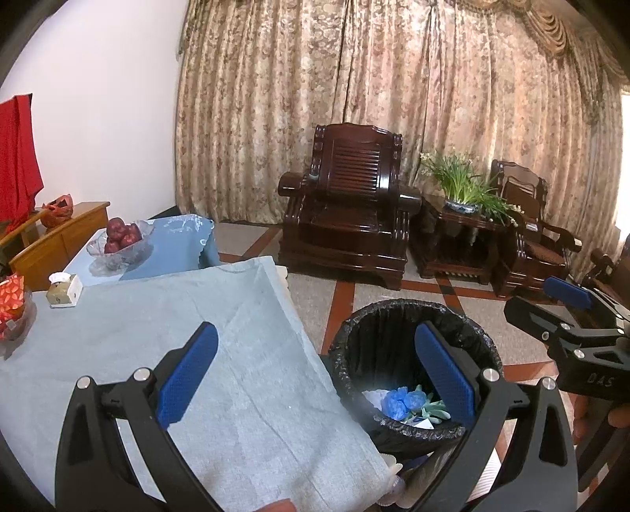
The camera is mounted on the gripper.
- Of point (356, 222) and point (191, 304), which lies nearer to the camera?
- point (191, 304)
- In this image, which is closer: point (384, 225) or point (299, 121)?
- point (384, 225)
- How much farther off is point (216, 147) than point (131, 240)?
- ~4.7 ft
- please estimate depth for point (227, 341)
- ~1.4 ft
